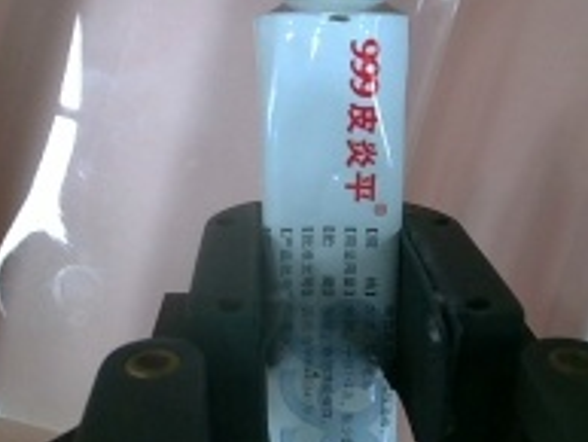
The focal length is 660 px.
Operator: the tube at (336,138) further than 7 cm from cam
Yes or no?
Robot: yes
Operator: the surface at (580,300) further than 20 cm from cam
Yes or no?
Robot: no
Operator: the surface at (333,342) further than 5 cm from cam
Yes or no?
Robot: yes
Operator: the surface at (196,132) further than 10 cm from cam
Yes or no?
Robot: yes
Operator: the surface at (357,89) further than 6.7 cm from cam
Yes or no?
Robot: yes
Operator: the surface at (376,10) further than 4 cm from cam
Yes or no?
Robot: yes
